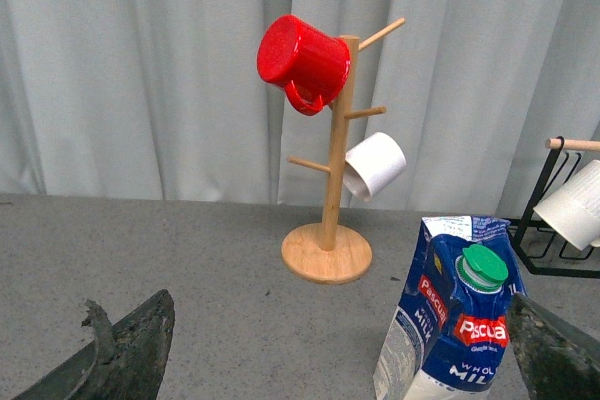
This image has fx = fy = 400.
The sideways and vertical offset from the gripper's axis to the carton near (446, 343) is 3.5 in to the right and 5.1 in down.
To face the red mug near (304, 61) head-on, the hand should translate 0.2 in to the left and 0.9 in up.
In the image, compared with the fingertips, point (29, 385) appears lower.
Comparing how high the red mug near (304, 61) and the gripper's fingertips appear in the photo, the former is higher.
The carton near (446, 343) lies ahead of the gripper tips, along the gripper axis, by 4.6 in.
